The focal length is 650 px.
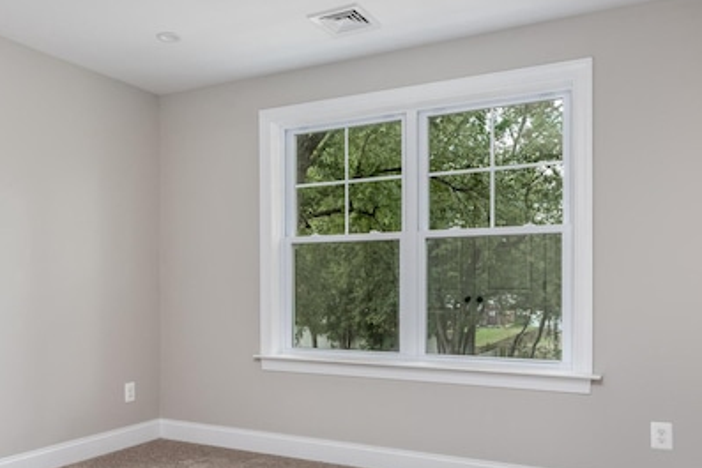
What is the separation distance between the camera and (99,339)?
400 cm

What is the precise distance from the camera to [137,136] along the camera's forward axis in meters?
4.40

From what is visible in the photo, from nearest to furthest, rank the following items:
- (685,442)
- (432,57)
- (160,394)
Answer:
(685,442)
(432,57)
(160,394)

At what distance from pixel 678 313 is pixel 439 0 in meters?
1.85

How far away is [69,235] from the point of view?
3848mm

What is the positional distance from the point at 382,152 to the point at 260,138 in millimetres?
823

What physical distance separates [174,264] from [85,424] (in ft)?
4.01

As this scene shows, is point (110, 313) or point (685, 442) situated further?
point (110, 313)

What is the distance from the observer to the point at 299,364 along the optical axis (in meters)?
3.98

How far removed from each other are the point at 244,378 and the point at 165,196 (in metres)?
1.41

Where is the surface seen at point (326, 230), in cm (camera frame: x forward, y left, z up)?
(413, 16, 2)

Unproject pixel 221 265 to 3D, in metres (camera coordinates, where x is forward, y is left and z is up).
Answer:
(4.30, 0.87, -0.22)

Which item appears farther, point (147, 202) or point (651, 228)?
point (147, 202)

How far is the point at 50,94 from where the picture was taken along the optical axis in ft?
12.4

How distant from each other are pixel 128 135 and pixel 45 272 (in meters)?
1.14

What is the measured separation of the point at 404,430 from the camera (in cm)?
366

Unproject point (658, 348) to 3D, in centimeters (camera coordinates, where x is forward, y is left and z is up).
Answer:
(313, -145, -55)

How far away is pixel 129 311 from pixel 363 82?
213 cm

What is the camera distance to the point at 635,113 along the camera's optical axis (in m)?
3.26

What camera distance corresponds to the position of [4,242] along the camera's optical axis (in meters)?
3.44

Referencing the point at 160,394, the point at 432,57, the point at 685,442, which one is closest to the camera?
the point at 685,442

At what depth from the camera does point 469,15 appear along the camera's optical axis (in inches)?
133

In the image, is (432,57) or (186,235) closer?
(432,57)
